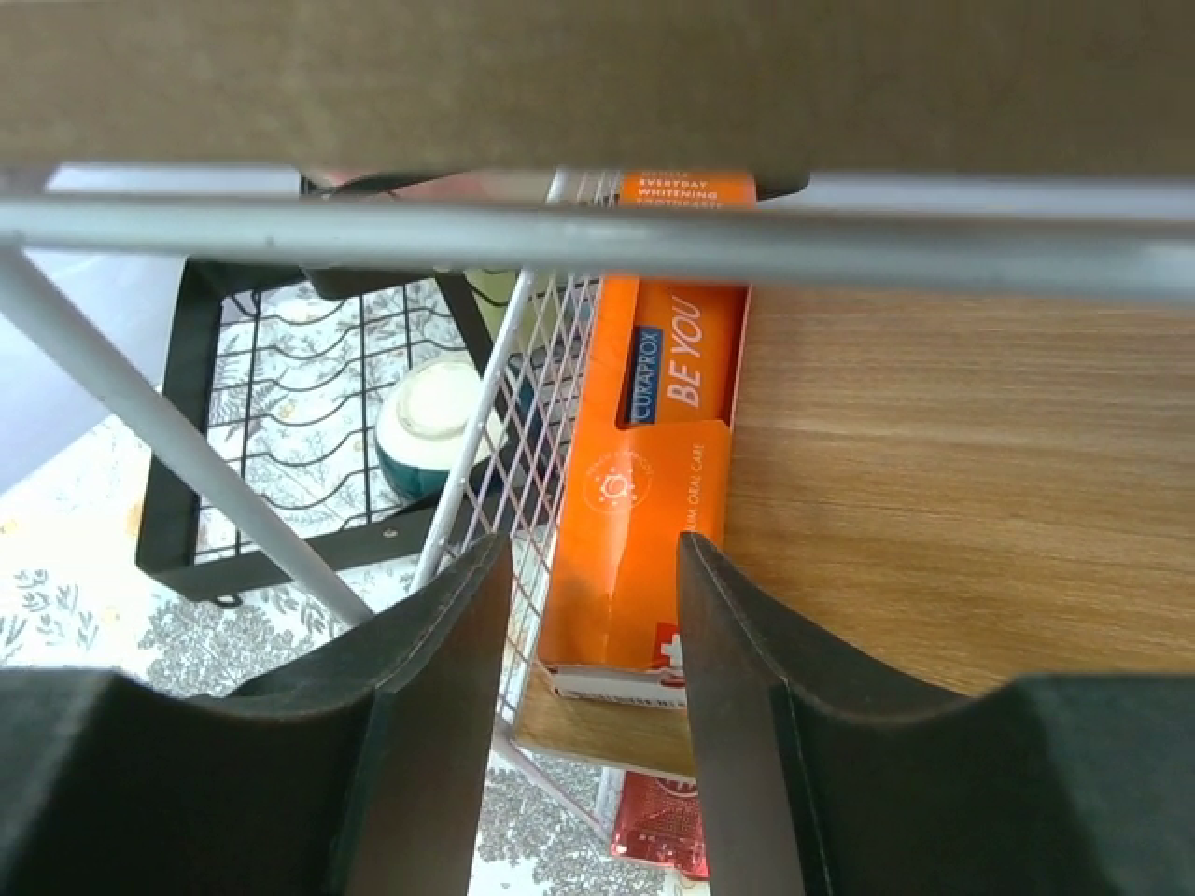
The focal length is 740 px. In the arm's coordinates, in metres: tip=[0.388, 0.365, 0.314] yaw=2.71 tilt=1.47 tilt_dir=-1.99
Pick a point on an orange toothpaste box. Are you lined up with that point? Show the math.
Orange toothpaste box: at (648, 467)
Spot straight below the gripper: (596, 563)
Error right in the image ≈ 0.012 m
Error up in the image ≈ 0.022 m
Image right, in the arm's axes = (cos(yaw), sin(yaw)) = (cos(2.71), sin(2.71)) = (-0.908, 0.418)
Image up, in the arm's axes = (-sin(yaw), cos(yaw)) = (-0.418, -0.908)
Move = error right × image right + error up × image up = 0.012 × (-0.908, 0.418) + 0.022 × (-0.418, -0.908) = (-0.020, -0.015) m
New position = tip + move = (0.388, 0.365) + (-0.020, -0.015) = (0.368, 0.350) m
Distance to move = √((-0.020)² + (-0.015)²) = 0.025 m
Lined up (within 0.02 m)? 0.025 ≥ 0.02, so no
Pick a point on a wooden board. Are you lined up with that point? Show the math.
Wooden board: at (964, 471)
Spot straight below the gripper: (596, 563)
Error right in the image ≈ 0.093 m
Error up in the image ≈ 0.037 m
Image right, in the arm's axes = (cos(yaw), sin(yaw)) = (cos(2.71), sin(2.71)) = (-0.908, 0.418)
Image up, in the arm's axes = (-sin(yaw), cos(yaw)) = (-0.418, -0.908)
Move = error right × image right + error up × image up = 0.093 × (-0.908, 0.418) + 0.037 × (-0.418, -0.908) = (-0.100, 0.005) m
New position = tip + move = (0.388, 0.365) + (-0.100, 0.005) = (0.288, 0.370) m
Distance to move = √((-0.100)² + 0.005²) = 0.100 m
Lined up (within 0.02 m)? 0.100 ≥ 0.02, so no
